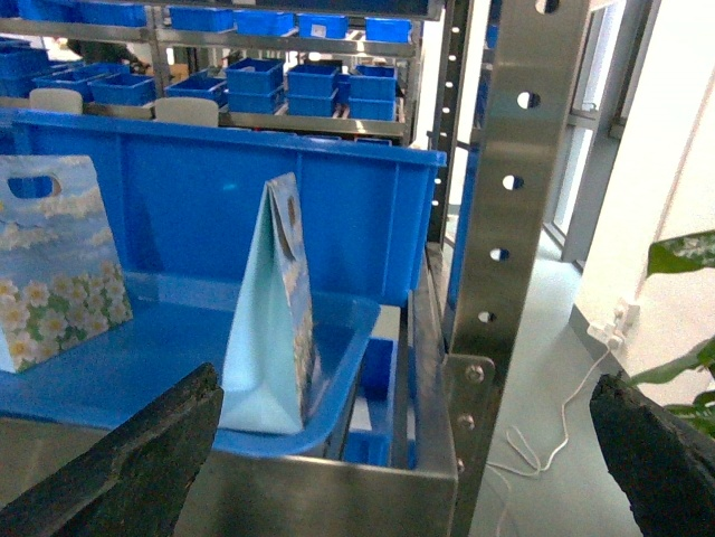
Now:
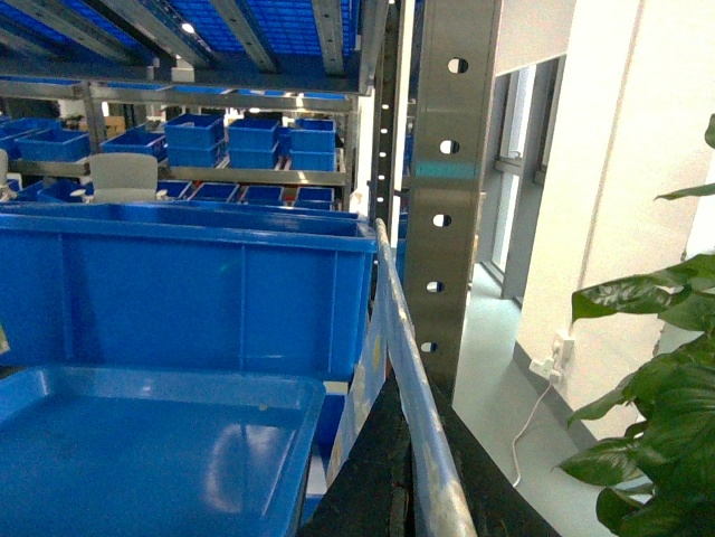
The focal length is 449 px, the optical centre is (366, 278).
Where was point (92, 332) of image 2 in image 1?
[148, 238]
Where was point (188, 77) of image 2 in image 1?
[249, 0]
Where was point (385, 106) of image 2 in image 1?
[456, 29]
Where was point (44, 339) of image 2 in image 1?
hidden
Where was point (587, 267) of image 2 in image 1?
[664, 227]
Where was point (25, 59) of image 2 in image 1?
out of view
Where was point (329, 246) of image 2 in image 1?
[390, 156]
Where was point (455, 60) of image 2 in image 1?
out of view
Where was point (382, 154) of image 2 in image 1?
[449, 84]
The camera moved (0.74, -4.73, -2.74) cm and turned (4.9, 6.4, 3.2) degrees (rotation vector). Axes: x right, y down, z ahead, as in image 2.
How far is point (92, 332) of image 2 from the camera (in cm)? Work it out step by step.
In image 1: (148, 238)
Lens distortion: small
With the camera's turn undone = (148, 238) rotated by (-4.9, -6.4, -3.2) degrees = (82, 290)
Shift in y = 290 - 332 = -42 px
Pixels from centre = 290 - 278 = 12 px
Depth = (focal length × move down - pixels from centre × move ahead) / shift = (449 × (-4.73) - 12 × (-2.74)) / (-42) = (-2123.77 - (-32.88)) / (-42) = -2090.89 / (-42) = 49.8 cm
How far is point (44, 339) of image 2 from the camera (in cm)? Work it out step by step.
In image 1: hidden, so can't triangulate
Depth ≈ 48.9 cm
